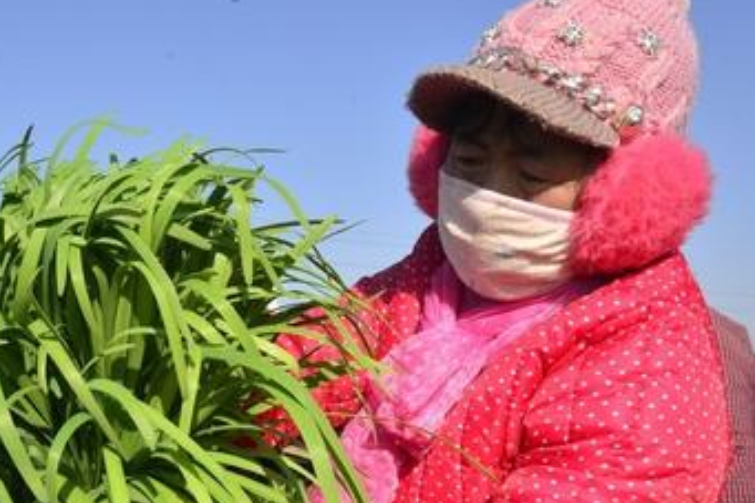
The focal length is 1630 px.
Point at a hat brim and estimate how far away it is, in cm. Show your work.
Pixel: (512, 91)
Opposite edges: (412, 83), (618, 134)
Apparent span = √((618 − 412)² + (134 − 83)²) = 212 px
True span ≈ 17.9 cm
Depth = focal length × true span ÷ apparent span = 1630 × 17.9 ÷ 212 = 137.6 cm
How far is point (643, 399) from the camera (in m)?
1.292
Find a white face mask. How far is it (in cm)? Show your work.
Pixel: (501, 240)
Opposite edges: (437, 202), (567, 280)
Apparent span = √((567 − 437)² + (280 − 202)²) = 152 px
True span ≈ 13.2 cm
Depth = focal length × true span ÷ apparent span = 1630 × 13.2 ÷ 152 = 141.6 cm
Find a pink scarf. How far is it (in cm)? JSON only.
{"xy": [432, 380], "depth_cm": 140.8}
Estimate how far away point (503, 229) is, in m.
1.409
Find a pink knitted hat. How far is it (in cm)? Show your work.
Pixel: (596, 100)
Opposite edges: (503, 18), (696, 224)
Apparent span = √((696 − 503)² + (224 − 18)²) = 282 px
True span ≈ 24.3 cm
Depth = focal length × true span ÷ apparent span = 1630 × 24.3 ÷ 282 = 140.5 cm
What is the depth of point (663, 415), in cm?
128.8
